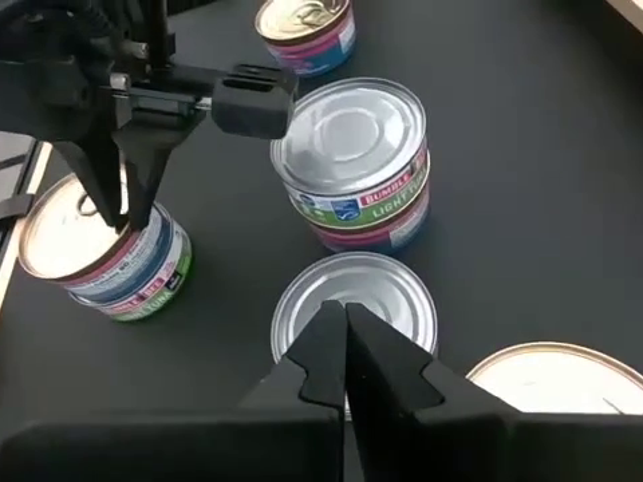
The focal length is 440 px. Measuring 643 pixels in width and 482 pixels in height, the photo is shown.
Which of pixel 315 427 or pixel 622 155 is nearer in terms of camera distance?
pixel 315 427

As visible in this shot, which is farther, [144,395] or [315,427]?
[144,395]

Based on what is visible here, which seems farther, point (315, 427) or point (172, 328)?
point (172, 328)

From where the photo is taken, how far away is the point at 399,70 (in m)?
0.365

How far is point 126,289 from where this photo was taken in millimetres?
266

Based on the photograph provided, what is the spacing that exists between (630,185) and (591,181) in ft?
0.064

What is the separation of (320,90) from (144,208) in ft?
0.406

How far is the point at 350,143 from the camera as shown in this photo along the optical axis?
0.231 m

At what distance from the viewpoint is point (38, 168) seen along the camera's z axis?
17.33 inches

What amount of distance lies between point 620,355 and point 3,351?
1.327 feet

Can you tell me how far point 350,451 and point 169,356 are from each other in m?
0.132

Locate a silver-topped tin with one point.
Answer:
(352, 297)

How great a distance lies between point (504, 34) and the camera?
0.354m

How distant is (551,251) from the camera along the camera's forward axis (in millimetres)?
252

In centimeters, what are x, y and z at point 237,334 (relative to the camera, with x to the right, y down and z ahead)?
(-5.4, 5.9, 27.5)

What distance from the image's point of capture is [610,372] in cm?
17.3

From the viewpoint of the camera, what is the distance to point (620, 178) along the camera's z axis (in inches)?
10.38

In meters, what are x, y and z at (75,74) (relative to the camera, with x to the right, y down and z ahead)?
(-0.090, -0.061, 0.155)
